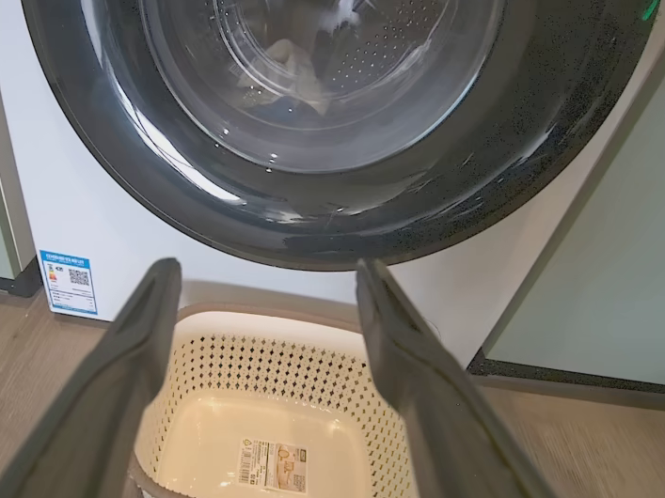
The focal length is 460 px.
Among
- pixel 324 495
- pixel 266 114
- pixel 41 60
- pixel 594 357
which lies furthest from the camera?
pixel 594 357

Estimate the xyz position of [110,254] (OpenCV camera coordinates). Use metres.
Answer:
(-0.275, 0.008, 0.550)

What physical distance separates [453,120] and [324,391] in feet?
1.244

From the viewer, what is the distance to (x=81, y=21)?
0.356 meters

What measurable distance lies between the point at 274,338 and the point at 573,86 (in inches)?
16.05

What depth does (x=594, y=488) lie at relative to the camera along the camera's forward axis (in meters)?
0.655

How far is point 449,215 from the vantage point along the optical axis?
449mm

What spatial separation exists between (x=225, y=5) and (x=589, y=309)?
54.6 cm

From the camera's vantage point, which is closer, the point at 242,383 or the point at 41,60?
the point at 41,60

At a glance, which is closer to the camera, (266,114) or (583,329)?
(266,114)

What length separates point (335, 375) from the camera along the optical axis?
60.7cm

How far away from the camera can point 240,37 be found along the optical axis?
411mm

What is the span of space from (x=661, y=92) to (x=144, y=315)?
50.3 cm

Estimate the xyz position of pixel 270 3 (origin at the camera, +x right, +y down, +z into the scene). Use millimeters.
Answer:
(-54, -221, 393)

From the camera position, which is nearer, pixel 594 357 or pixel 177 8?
pixel 177 8

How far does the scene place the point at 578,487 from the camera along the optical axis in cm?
65.1

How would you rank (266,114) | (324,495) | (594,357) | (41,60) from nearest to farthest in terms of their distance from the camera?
(41,60) < (266,114) < (324,495) < (594,357)

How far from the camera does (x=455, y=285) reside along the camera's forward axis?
581 mm

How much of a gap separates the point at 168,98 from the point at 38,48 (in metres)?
0.122

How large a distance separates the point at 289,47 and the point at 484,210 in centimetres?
23.5

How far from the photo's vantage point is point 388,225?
0.463 metres

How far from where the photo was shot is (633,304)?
604 mm

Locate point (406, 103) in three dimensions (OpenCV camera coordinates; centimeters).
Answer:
(6.9, -13.5, 43.2)
